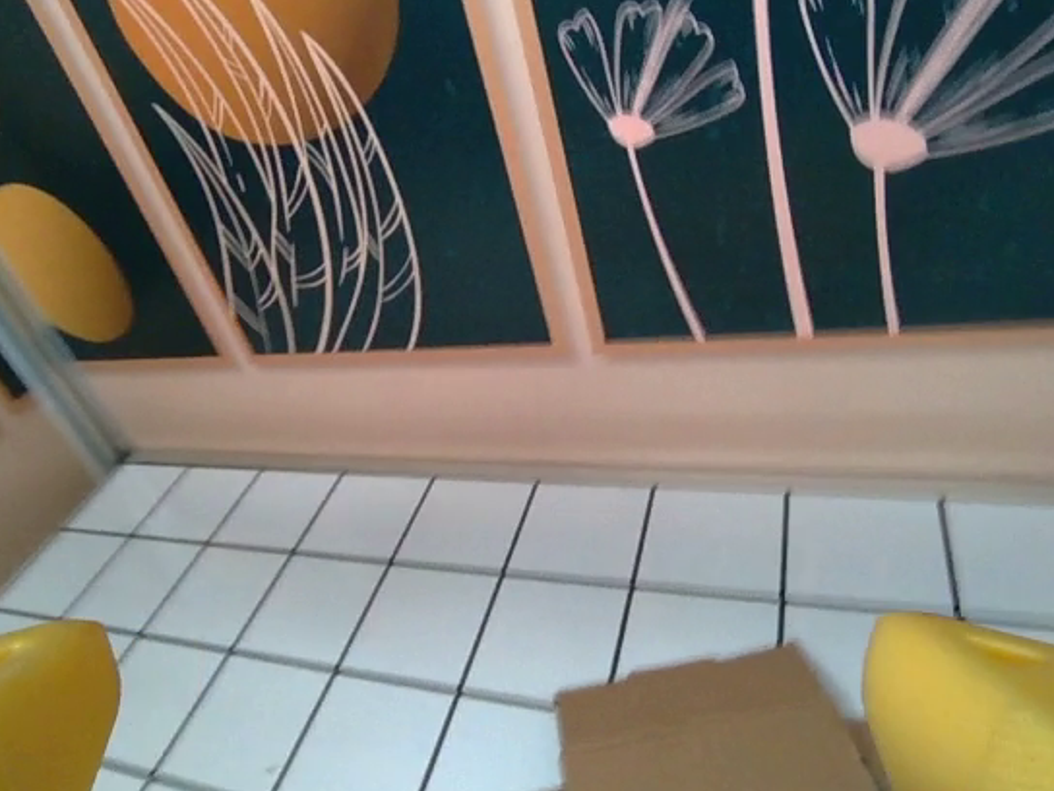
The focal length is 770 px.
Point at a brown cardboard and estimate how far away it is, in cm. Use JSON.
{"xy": [694, 747], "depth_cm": 42.9}
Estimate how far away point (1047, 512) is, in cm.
49.8
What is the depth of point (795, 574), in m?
0.51
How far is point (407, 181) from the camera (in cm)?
56.7
